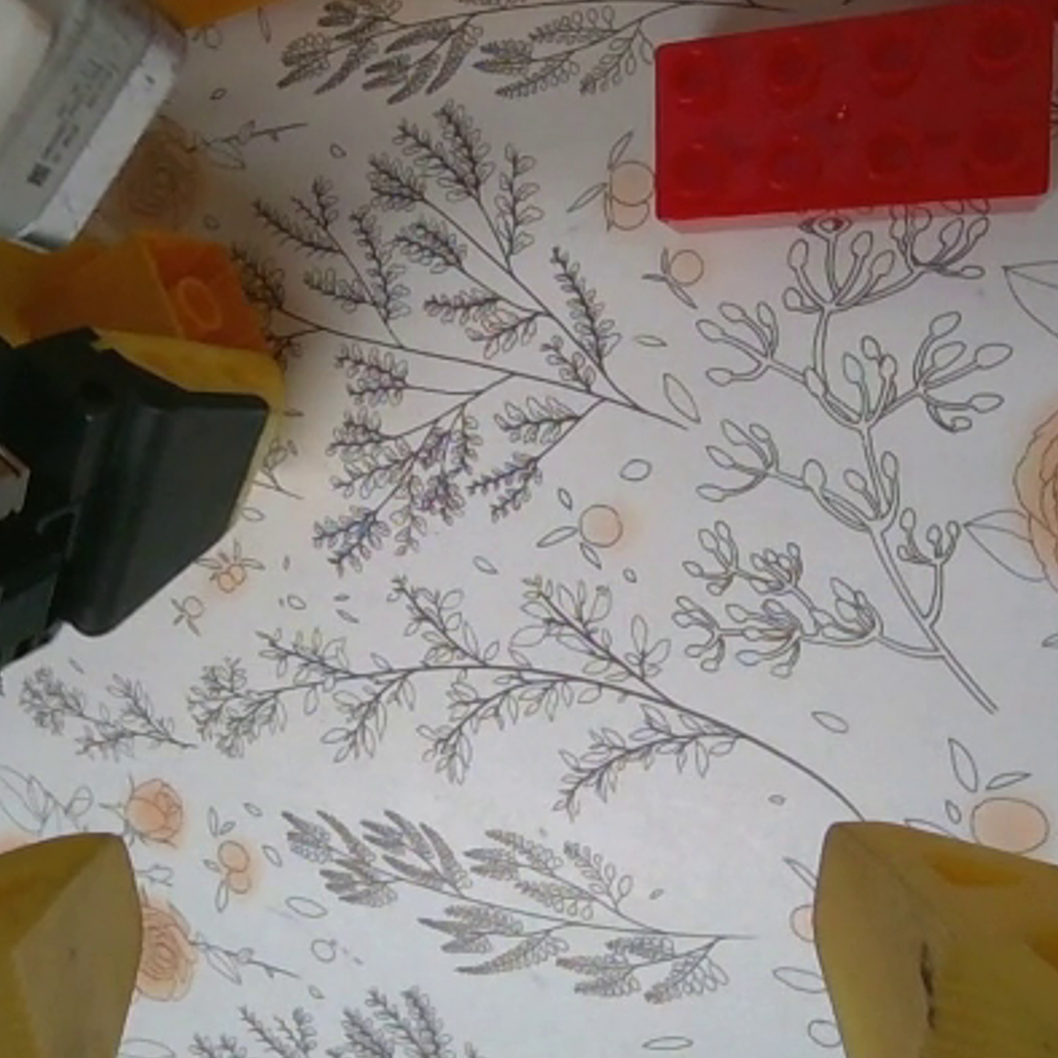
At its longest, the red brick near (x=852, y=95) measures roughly 2.5 inches.
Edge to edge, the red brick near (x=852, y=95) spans 1.2 inches.
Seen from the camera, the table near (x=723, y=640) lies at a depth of 8.3 inches.
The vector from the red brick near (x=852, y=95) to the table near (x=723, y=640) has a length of 4.1 inches.
